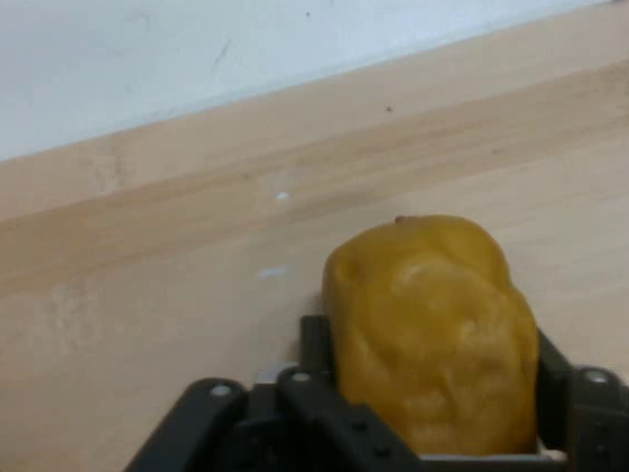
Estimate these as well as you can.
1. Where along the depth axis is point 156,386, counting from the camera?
approximately 209 millimetres
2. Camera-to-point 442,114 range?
approximately 232 millimetres
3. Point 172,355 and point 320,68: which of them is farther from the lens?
point 320,68
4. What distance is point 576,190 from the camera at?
approximately 221 millimetres
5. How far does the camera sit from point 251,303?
approximately 214 millimetres
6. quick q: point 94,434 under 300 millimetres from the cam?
yes
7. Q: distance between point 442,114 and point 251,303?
approximately 91 millimetres
